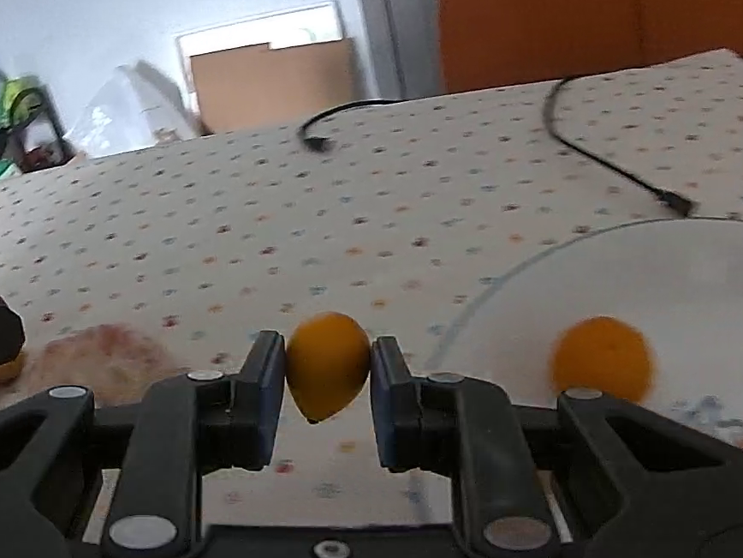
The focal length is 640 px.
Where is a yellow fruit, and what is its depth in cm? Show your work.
Location: (325, 351)
Edges: (327, 313), (327, 417)
Apparent size = 417 - 313 = 104 px
Physical size ~ 2.3 cm
Depth = focal length * physical size / apparent size = 640 * 2.3 / 104 = 14.2 cm
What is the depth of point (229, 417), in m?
0.096
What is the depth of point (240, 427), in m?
0.094
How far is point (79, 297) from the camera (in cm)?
37.0
